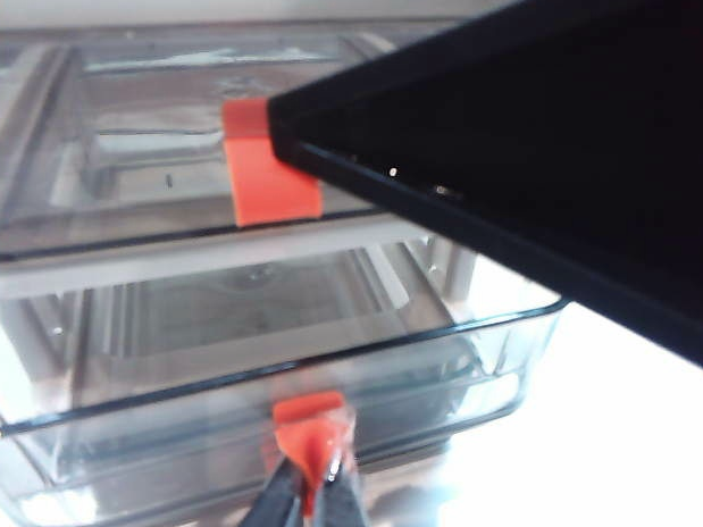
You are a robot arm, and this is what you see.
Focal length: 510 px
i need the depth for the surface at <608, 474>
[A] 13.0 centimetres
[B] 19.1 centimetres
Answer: B
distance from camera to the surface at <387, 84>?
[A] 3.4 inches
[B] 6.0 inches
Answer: A
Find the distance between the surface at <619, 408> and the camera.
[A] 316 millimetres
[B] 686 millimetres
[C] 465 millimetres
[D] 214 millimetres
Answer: D
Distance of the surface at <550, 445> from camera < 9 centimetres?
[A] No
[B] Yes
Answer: A
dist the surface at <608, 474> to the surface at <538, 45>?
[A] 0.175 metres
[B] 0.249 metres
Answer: A
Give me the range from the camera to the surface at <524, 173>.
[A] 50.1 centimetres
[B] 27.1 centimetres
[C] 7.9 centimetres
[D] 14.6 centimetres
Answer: C
